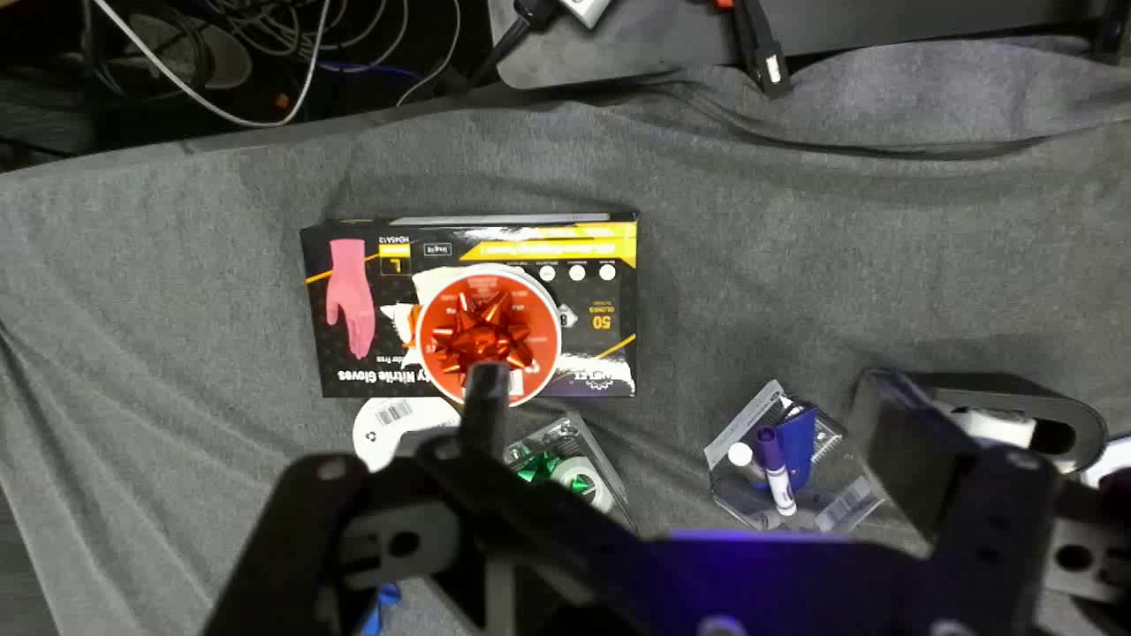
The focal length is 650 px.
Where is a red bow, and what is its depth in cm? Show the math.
Pixel: (482, 335)
Edges: (436, 344), (519, 324)
Apparent size = √((519 - 436)² + (344 - 324)²) = 85 px
Real size ≈ 5.8 cm
Distance from the camera = focal length · real size / apparent size = 650 · 5.8 / 85 = 44.4 cm
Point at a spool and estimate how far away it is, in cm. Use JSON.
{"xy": [538, 304], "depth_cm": 43.3}
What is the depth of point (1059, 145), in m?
0.446
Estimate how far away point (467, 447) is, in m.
0.118
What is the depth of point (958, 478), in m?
0.122
